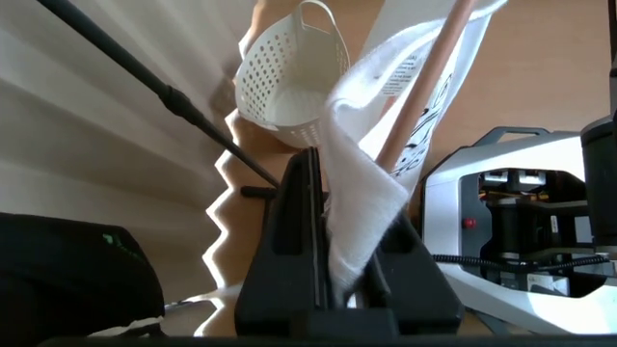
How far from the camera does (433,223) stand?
90.6 cm

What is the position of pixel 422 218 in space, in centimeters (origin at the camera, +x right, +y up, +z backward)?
(34.9, -13.3, -92.3)

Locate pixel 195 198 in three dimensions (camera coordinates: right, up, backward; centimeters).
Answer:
(-37.5, -8.3, -105.4)

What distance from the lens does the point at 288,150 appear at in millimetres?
1258

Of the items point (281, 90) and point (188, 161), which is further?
point (281, 90)

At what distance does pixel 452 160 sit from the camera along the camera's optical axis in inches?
36.44

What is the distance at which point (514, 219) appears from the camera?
34.83 inches

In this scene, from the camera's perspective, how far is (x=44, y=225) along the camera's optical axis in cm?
43.7

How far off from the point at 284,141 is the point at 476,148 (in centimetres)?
61.2

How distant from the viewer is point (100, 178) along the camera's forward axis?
2.133ft

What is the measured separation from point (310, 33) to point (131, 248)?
2.795 ft

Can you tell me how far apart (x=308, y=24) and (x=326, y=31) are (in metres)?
0.071

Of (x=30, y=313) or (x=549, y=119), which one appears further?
(x=549, y=119)

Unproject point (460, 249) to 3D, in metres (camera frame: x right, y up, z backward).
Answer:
(0.437, -0.214, -0.872)

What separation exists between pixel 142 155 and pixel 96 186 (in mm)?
155

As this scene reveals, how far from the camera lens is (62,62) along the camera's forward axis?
0.538 meters

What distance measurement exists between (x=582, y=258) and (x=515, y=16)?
99.2cm

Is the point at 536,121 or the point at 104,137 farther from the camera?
the point at 536,121

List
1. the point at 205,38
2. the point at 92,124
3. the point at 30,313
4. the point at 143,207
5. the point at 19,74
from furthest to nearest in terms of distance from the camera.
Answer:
the point at 205,38
the point at 143,207
the point at 92,124
the point at 19,74
the point at 30,313

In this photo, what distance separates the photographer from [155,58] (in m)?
0.786

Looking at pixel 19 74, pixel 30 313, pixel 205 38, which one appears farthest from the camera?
pixel 205 38

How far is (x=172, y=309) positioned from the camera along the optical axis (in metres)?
0.959

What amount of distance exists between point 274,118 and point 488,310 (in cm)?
98.0
